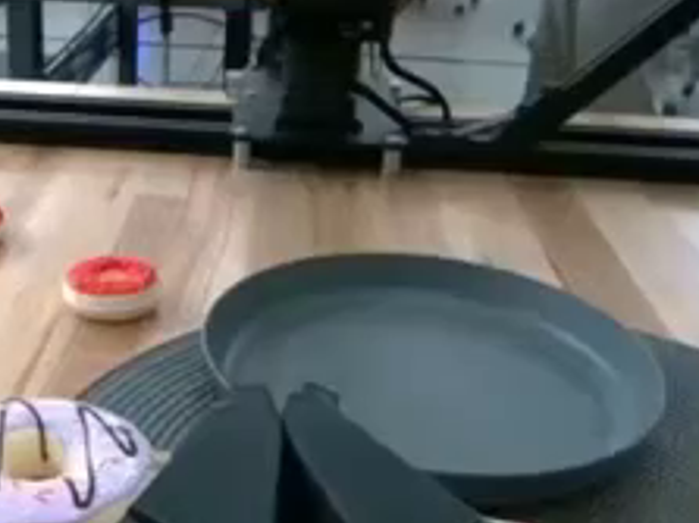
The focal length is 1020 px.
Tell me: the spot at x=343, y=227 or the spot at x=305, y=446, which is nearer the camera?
the spot at x=305, y=446
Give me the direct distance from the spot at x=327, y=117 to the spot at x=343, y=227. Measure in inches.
5.3 in
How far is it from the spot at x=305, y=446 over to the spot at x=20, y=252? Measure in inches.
19.8 in
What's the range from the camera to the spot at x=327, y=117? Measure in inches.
29.2 in
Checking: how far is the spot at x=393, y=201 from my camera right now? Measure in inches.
26.8 in
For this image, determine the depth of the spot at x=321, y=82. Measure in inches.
28.8 in
